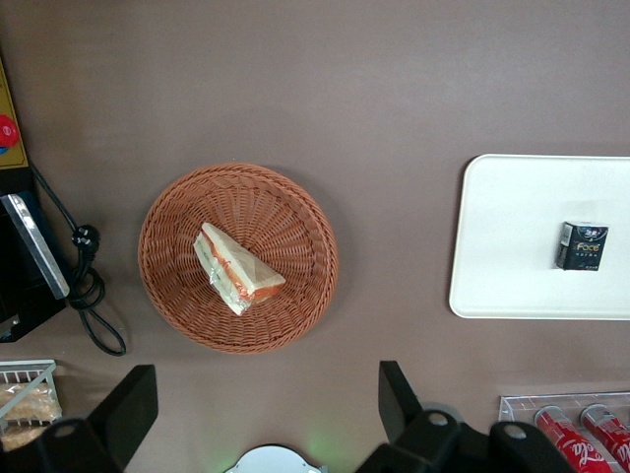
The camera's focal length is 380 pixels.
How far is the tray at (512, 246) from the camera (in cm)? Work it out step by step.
Actual size ≈ 27.0 cm
Edges: (538, 318), (540, 156)
Size in the image = √((540 - 538)² + (318 - 156)²) = 162 px
Depth = focal length × actual size / size in the image = 380 × 27.0 / 162 = 63.3 cm
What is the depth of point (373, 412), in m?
0.695
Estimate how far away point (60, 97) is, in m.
0.558
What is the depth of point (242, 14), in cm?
52.9
